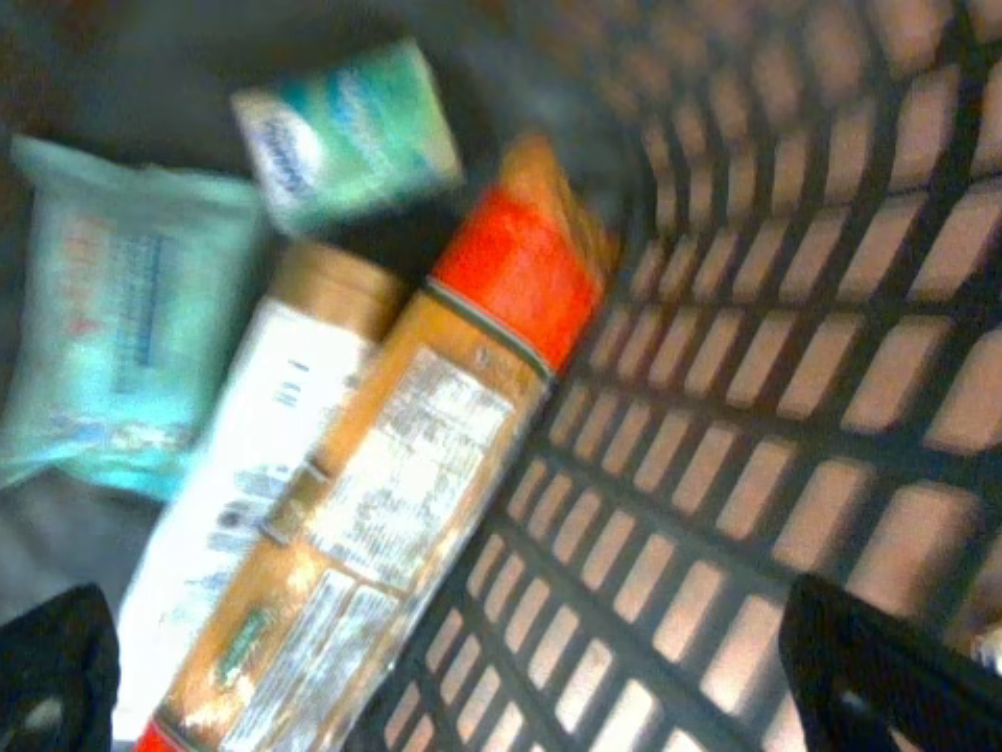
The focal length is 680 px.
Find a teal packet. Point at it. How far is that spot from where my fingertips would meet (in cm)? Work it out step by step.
Where the fingertips would meet: at (445, 617), depth ≈ 9.5 cm
Teal packet: at (151, 237), depth ≈ 25.1 cm
Ahead = object depth - fingertip depth = 25.1 - 9.5 = 15.6 cm
Right of the fingertips ≈ -11.1 cm
Down from the fingertips ≈ -8.6 cm
Total distance = √(ahead² + right² + down²) = √(15.6² + (-11.1)² + (-8.6)²) = 21.0 cm
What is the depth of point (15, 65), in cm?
21.8
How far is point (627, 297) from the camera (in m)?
0.281
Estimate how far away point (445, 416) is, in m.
0.243
